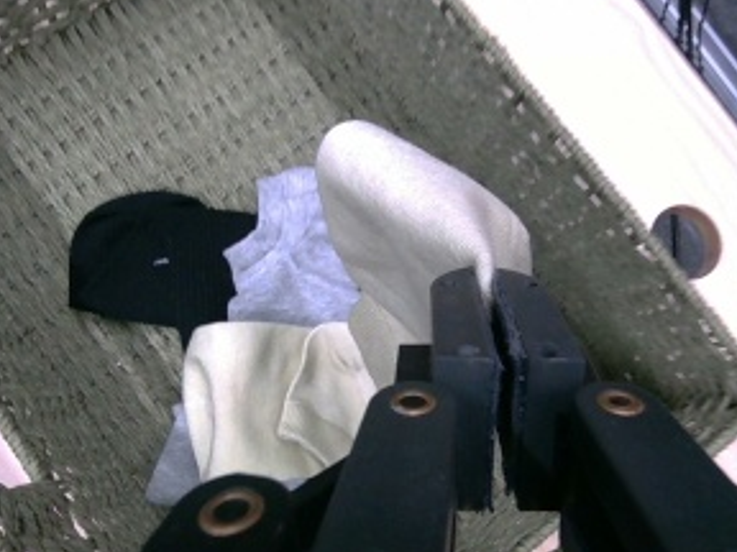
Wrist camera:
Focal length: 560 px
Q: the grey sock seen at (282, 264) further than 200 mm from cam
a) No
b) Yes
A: b
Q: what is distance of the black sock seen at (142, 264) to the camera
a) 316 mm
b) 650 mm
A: a
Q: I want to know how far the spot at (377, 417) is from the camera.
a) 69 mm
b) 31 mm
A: a
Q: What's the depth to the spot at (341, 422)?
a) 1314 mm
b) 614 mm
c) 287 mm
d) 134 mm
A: c
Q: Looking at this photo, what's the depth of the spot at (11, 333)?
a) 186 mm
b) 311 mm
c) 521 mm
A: b
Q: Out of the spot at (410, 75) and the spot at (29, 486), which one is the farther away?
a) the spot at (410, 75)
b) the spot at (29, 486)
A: a
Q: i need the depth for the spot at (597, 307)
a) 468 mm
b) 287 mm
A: b
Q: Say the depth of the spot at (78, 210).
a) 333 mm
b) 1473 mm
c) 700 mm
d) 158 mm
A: a
